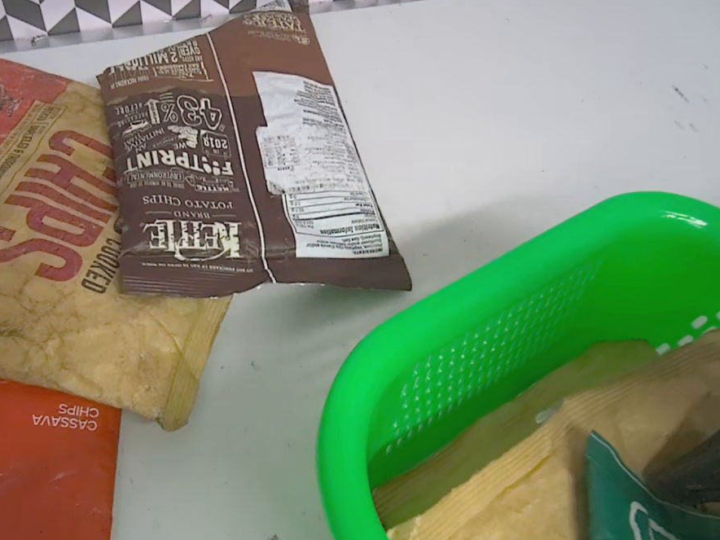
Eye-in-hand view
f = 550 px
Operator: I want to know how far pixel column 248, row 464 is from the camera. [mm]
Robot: 267 mm
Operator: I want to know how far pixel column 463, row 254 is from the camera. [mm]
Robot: 385 mm
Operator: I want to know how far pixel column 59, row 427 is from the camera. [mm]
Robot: 231 mm
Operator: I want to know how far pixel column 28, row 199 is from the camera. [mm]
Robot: 273 mm
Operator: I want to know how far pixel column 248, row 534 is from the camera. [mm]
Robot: 248 mm
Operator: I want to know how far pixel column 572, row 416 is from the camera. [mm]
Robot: 246 mm
